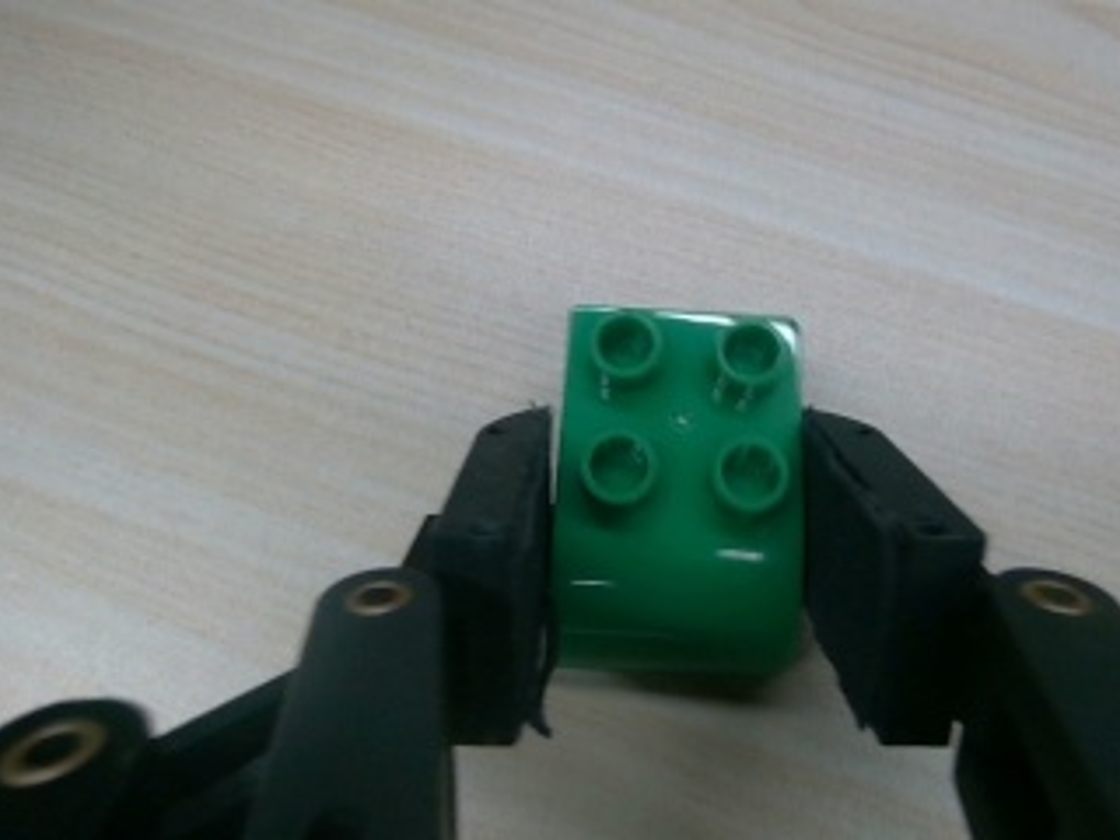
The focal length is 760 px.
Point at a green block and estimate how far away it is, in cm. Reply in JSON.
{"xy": [677, 488], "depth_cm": 8.8}
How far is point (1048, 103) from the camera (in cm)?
14.2
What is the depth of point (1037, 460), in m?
0.120
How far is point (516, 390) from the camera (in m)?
0.122
